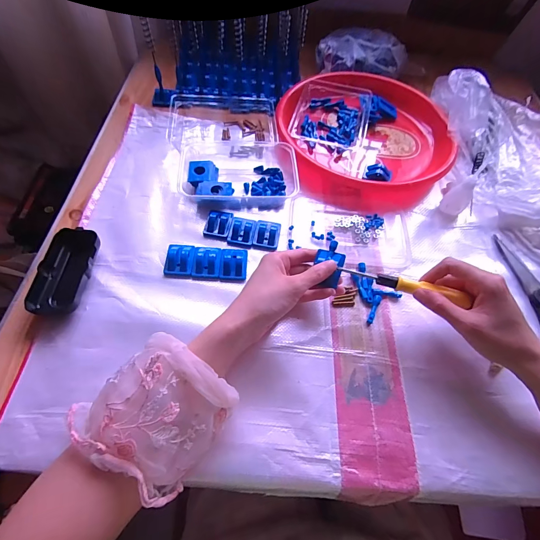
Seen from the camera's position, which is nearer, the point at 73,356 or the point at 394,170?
the point at 73,356

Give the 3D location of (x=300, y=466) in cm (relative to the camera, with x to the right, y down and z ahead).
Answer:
(2.9, 18.5, 29.5)

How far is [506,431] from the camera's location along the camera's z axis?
333 millimetres

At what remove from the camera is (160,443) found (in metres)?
0.245

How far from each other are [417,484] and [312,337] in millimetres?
168

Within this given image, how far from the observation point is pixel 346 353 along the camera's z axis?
35.6cm

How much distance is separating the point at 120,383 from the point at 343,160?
1.536ft

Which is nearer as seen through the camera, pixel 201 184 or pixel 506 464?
pixel 506 464

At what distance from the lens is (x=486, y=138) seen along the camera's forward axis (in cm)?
55.7

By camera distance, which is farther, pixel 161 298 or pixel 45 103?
pixel 45 103

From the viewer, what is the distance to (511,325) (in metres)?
0.300

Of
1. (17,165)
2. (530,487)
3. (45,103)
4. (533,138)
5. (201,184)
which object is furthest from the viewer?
(17,165)

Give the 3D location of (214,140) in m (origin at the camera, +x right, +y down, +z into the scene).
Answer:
(-0.095, -0.221, 0.538)

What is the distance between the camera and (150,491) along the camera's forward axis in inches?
9.52

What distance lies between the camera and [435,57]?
29.11 inches

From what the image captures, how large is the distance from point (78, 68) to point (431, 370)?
1.060 m

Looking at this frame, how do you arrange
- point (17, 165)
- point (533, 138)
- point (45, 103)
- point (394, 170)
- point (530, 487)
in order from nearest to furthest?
point (530, 487) → point (533, 138) → point (394, 170) → point (45, 103) → point (17, 165)

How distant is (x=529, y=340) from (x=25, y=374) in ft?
1.655

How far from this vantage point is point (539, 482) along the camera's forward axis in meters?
0.307

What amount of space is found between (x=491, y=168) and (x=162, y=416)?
1.938 feet

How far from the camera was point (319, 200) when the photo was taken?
48.3cm

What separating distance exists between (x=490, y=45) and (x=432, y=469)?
87.7 cm

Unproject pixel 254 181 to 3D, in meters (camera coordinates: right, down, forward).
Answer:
(-0.024, -0.137, 0.483)
